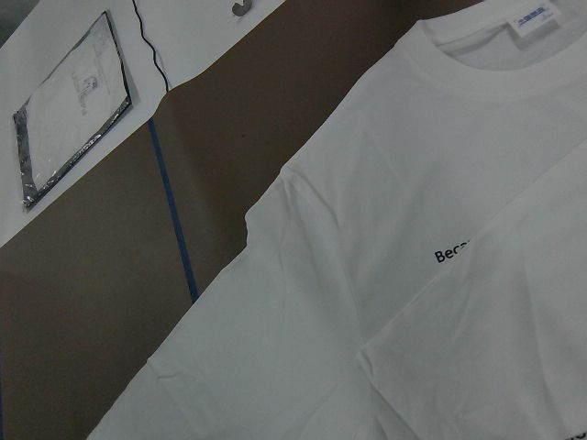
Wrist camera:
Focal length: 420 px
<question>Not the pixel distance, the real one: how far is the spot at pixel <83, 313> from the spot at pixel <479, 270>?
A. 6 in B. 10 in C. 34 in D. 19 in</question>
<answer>D</answer>
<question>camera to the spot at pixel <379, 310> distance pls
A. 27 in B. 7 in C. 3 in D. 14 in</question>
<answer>D</answer>
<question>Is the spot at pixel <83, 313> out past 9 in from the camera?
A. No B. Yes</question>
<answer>B</answer>
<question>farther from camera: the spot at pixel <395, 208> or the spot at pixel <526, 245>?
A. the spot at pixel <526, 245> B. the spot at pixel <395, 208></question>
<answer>B</answer>
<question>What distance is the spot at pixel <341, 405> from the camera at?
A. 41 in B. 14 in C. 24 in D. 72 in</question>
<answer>B</answer>
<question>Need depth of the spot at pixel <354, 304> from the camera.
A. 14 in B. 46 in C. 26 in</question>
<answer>A</answer>
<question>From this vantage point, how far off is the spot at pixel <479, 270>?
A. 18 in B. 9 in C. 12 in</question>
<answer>C</answer>
